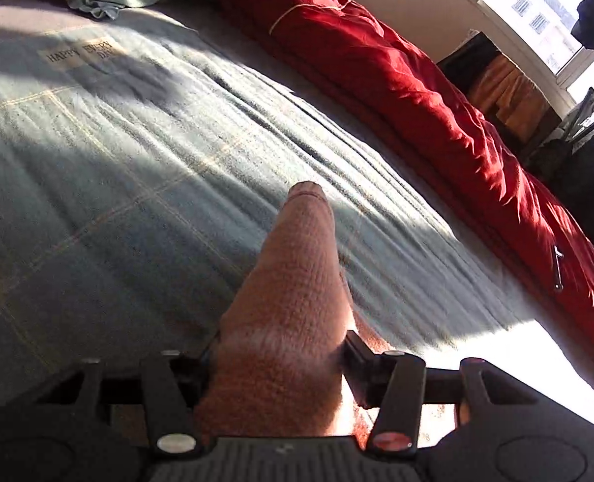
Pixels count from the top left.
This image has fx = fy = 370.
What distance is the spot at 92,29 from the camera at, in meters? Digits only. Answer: 0.376
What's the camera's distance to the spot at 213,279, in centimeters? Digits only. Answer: 25.7
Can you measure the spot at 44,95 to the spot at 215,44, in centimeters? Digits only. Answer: 34.8
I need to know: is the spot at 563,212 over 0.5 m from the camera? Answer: Yes
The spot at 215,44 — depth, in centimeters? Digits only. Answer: 53.8
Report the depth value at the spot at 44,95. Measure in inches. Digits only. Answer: 10.4
